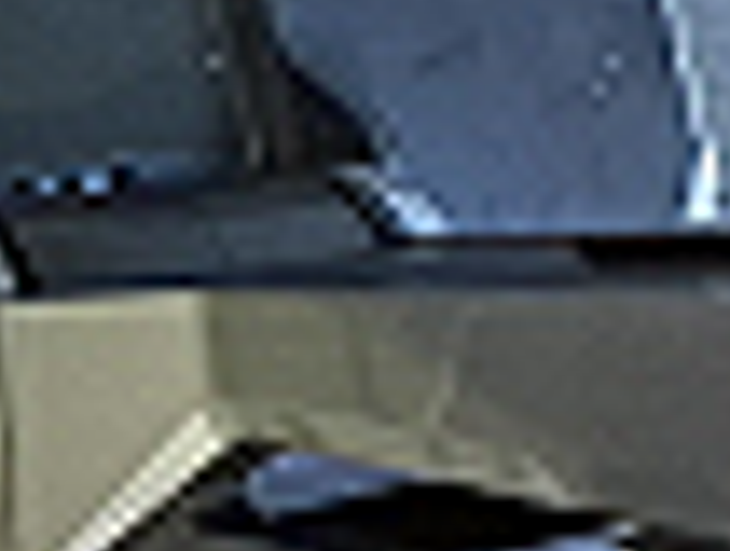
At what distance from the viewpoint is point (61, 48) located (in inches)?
18.72

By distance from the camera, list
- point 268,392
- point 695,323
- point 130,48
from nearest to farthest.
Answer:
point 695,323 < point 268,392 < point 130,48

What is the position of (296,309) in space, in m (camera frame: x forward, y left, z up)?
(0.230, 0.013, -0.006)

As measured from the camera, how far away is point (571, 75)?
1.979 feet

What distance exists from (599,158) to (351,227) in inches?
9.14

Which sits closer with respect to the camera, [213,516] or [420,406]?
[420,406]

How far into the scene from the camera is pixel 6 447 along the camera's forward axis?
31.3cm

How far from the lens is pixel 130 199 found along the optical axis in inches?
15.06

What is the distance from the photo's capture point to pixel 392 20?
54.5 centimetres

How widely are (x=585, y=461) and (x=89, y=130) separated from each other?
0.328 metres

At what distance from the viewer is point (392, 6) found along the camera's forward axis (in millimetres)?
546

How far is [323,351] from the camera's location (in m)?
0.226

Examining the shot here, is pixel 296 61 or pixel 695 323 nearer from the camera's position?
pixel 695 323

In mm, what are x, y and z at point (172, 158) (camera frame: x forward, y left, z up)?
(495, 77, 47)

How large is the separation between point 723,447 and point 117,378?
0.144m

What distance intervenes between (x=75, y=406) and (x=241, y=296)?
0.068 m

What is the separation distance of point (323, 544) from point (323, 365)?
51 mm

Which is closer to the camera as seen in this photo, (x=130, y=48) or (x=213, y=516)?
(x=213, y=516)

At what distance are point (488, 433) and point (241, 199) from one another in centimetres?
21.2

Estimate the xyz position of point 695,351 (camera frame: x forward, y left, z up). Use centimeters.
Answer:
(17.1, -4.0, -0.9)

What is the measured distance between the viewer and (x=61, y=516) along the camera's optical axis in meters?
0.298

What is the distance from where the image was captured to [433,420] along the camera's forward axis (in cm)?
20.9

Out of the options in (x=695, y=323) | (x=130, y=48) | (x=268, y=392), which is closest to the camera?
(x=695, y=323)
